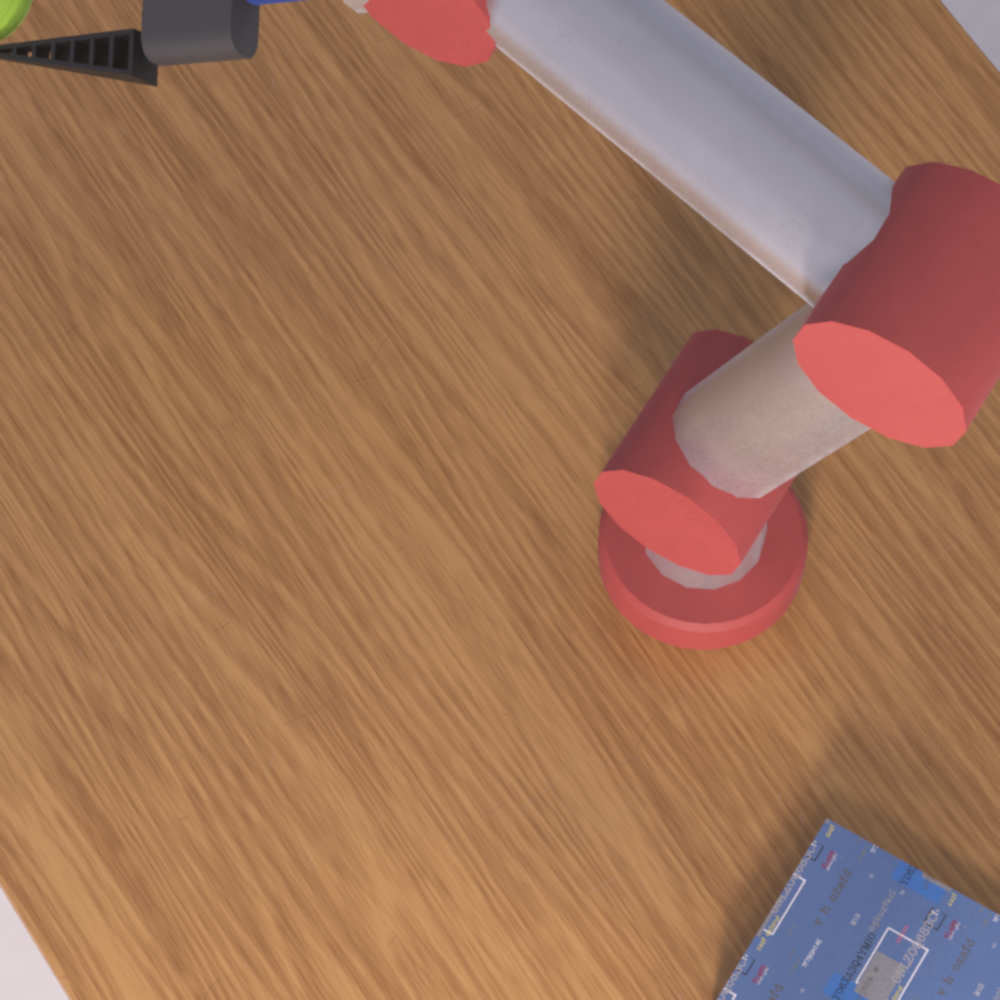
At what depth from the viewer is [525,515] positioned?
224.7 centimetres

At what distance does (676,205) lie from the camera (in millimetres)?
2342

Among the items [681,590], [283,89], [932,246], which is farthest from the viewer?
[283,89]

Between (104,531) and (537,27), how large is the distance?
508 mm

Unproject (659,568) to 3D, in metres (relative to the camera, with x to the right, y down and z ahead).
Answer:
(0.098, 0.042, 2.189)

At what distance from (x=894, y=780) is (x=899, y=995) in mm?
145

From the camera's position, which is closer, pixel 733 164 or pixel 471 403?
pixel 733 164

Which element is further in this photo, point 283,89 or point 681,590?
point 283,89

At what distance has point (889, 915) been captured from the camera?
210.9 cm

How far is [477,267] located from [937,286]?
0.606 m

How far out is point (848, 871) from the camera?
212.1 cm

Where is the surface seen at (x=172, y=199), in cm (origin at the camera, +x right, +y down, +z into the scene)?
(-21.5, -19.7, 234.7)

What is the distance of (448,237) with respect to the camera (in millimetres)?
2333

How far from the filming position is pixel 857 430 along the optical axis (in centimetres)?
191.2

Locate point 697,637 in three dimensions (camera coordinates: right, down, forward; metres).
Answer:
(0.121, 0.084, 2.187)

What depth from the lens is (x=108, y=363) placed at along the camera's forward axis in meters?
2.295

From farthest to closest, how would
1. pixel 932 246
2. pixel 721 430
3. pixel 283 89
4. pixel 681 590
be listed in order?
pixel 283 89, pixel 681 590, pixel 721 430, pixel 932 246

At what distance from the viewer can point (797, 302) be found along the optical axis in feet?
7.582

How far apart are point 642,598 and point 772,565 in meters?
0.083

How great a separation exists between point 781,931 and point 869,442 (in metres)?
0.340

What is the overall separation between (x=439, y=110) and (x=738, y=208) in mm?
570

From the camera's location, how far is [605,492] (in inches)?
82.41
